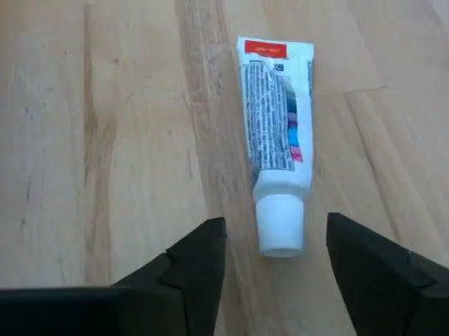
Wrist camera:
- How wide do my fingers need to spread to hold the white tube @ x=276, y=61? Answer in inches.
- 1.0 in
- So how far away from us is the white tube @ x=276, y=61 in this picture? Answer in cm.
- 13.8 cm
